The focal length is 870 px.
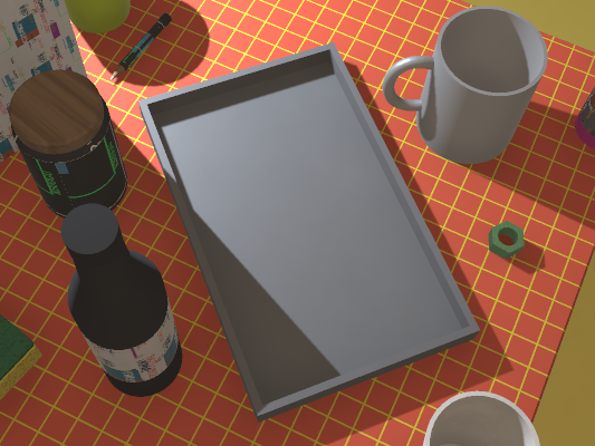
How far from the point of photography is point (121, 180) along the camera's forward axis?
0.702m

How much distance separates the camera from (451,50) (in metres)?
0.739

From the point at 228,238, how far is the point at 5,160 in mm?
205

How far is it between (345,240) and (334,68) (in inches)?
6.64

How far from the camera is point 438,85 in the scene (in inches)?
27.27

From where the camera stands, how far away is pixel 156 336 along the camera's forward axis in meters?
0.562

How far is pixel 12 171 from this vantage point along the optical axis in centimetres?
73.5

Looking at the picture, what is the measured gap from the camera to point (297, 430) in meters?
0.648

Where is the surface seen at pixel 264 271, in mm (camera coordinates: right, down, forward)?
(-27, 39, 700)

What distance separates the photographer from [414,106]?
0.745m

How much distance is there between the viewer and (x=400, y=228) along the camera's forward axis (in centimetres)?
72.1

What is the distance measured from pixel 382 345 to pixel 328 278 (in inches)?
2.72

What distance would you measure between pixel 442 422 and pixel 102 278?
9.99 inches

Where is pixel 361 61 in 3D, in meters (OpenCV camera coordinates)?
(0.059, -0.148, 0.798)

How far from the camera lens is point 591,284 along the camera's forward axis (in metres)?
1.594

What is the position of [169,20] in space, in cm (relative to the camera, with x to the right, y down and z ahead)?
(-11.9, -18.7, 80.2)

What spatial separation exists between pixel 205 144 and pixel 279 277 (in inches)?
5.47
